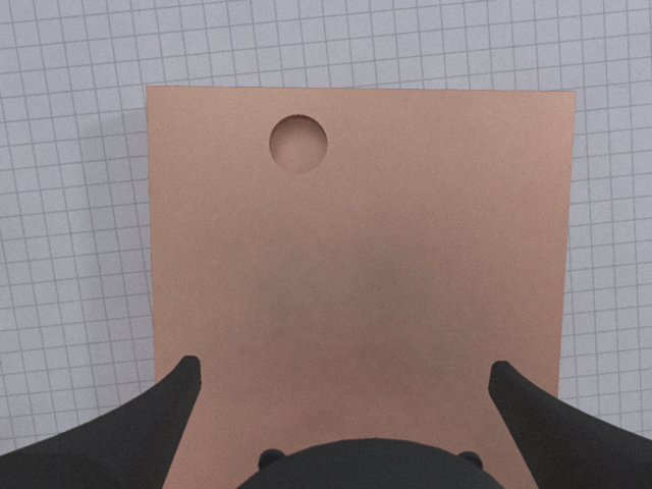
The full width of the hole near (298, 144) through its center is 2.3 cm.
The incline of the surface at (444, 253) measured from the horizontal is 0 degrees.
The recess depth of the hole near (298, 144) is 0.8 cm.
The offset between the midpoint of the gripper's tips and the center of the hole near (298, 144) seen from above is 7.9 cm.
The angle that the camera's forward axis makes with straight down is 5 degrees.
